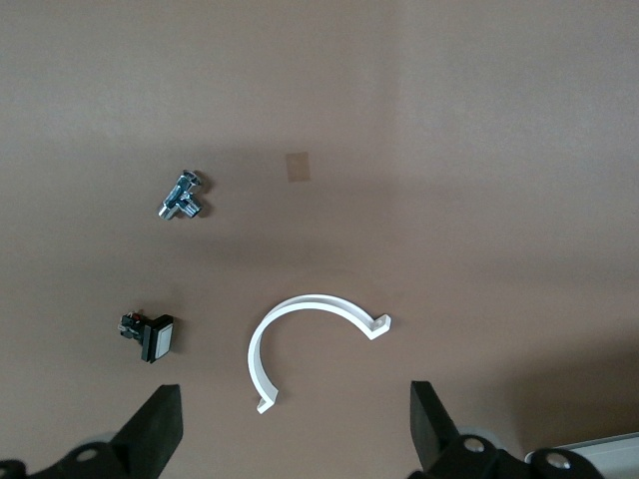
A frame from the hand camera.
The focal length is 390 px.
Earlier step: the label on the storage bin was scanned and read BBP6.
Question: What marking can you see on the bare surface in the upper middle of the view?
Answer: A small tan square

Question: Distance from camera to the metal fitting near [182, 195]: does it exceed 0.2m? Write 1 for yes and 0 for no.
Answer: 1

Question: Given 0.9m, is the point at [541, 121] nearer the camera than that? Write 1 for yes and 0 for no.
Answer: 1

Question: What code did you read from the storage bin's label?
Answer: BBP6

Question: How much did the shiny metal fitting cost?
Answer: Can't tell from the photo

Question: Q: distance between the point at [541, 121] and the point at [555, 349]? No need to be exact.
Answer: around 0.24m

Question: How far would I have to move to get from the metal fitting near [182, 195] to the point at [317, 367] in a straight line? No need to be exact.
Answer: around 0.25m

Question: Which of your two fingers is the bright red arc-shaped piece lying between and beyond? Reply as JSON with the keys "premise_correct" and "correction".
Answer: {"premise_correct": false, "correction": "The arc-shaped piece is white, not bright red; it lies beyond the gap between your left and right fingers."}

